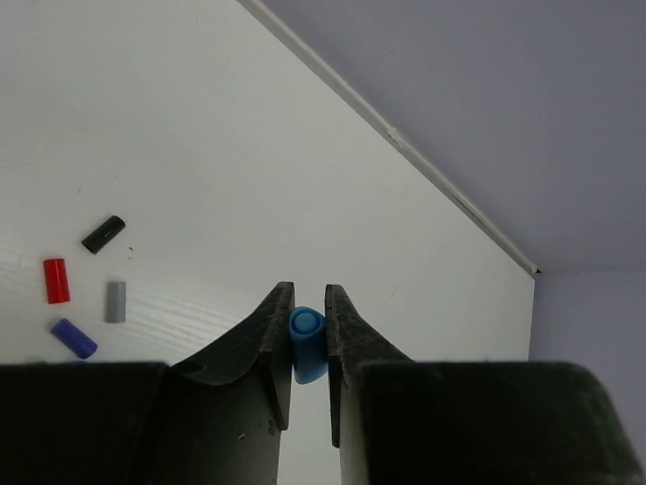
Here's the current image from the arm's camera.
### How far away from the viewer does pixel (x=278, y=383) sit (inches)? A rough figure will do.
Depth: 4 inches.

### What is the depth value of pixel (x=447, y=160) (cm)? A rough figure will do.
Roughly 59 centimetres from the viewpoint.

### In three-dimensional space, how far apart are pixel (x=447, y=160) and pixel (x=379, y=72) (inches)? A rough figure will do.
About 7 inches apart.

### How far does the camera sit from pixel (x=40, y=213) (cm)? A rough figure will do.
I'd estimate 26 centimetres.

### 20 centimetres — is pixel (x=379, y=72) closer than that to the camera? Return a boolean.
False

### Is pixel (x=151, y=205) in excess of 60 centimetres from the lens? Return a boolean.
False

